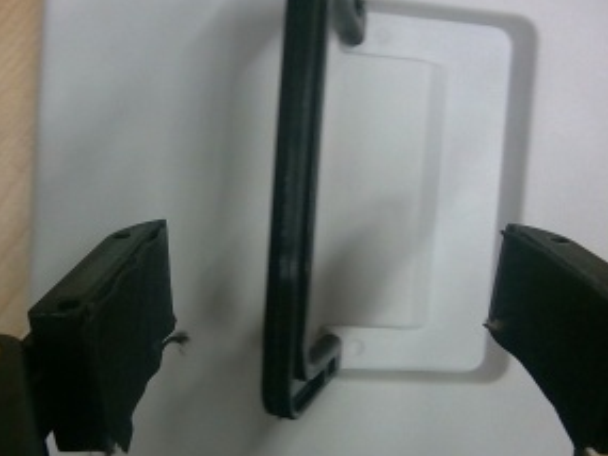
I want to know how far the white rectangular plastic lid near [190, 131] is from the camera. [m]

That's 0.136 m.

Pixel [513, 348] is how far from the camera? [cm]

Maybe 9.6 cm.

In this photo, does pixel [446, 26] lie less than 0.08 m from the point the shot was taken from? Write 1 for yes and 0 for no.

0

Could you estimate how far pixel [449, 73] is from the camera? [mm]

Estimated at 145 mm.

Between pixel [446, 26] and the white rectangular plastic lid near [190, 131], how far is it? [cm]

8.5 cm

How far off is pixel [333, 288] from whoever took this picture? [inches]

It's 5.6 in away.

